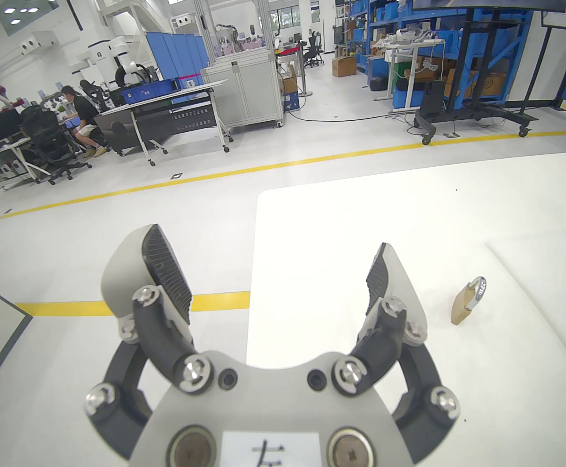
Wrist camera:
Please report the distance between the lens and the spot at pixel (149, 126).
2.70 m, roughly.
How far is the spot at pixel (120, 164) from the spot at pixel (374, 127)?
roughly 3.63 m
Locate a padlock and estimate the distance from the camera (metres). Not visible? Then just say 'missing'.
(463, 305), 0.24 m
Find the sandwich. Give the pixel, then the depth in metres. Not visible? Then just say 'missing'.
missing
